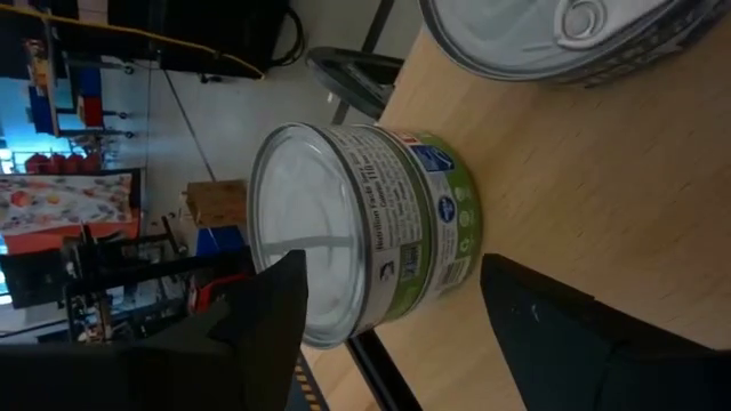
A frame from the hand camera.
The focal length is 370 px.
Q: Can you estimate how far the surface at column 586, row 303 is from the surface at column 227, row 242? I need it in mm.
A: about 2834 millimetres
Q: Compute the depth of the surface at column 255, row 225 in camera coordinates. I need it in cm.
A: about 17.3 centimetres
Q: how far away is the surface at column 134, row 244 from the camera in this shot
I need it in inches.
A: about 152.2 inches
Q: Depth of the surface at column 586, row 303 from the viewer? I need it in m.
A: about 0.075 metres
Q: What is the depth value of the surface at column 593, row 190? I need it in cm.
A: about 11.9 centimetres
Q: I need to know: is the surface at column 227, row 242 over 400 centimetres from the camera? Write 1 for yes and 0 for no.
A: 0
